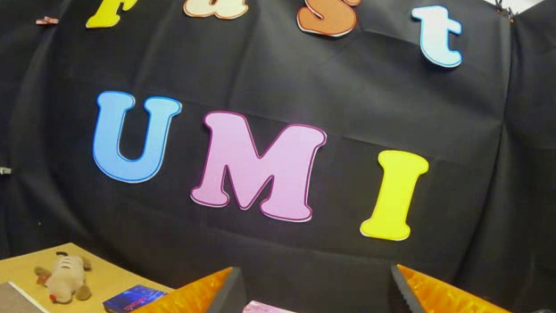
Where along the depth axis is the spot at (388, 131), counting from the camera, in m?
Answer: The spot at (388, 131) sits about 0.826 m away.
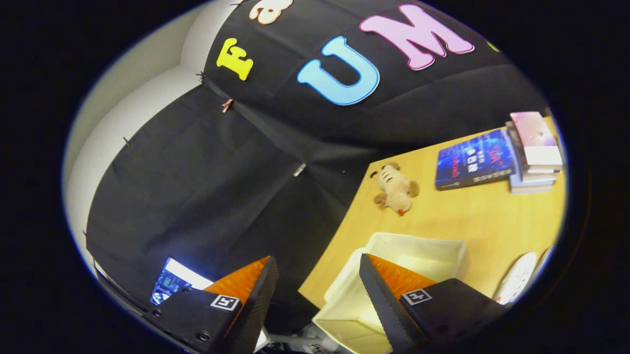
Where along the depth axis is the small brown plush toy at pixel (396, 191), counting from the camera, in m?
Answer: The small brown plush toy at pixel (396, 191) sits about 0.538 m away.
